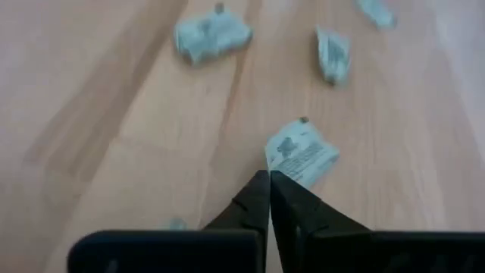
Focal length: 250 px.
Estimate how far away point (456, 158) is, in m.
0.171
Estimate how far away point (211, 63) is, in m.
0.146
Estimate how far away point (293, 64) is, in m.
0.167
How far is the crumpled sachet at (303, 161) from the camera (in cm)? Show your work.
Actual size ≈ 3.3 cm
Edges: (276, 133), (319, 177)
Size in pixels = √((319 − 276)² + (177 − 133)²) = 62 px
Depth = focal length × actual size ÷ size in pixels = 250 × 3.3 ÷ 62 = 13.3 cm
